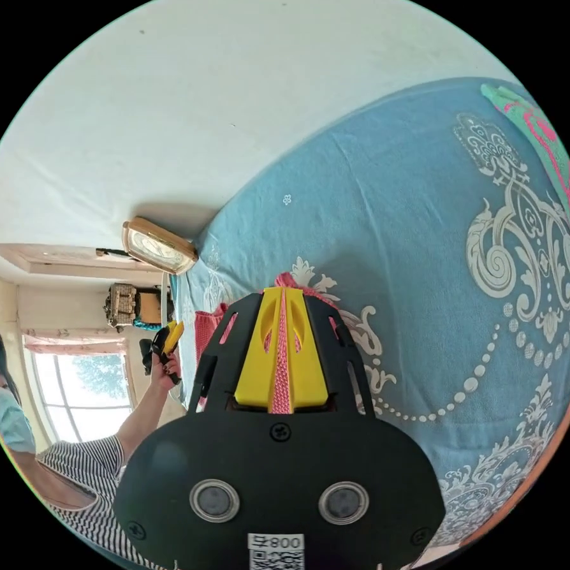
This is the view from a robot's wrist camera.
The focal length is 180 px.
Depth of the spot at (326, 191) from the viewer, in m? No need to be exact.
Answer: 0.26 m
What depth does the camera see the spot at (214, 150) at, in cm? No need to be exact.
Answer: 32 cm
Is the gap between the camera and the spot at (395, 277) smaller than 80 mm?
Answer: no
